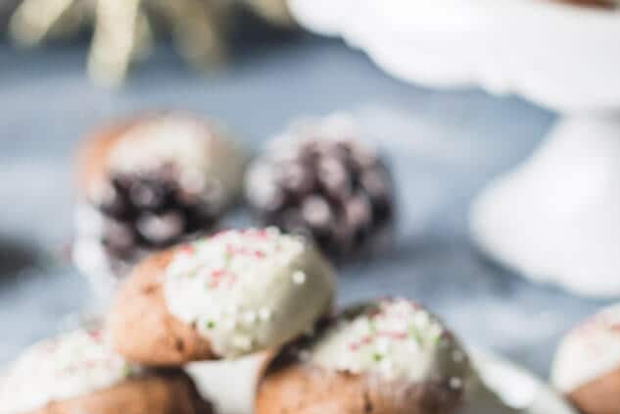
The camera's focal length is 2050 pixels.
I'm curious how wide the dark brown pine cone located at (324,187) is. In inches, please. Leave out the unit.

1.7

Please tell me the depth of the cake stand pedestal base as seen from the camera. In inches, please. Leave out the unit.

28.7

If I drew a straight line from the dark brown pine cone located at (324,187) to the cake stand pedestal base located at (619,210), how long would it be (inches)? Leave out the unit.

4.1

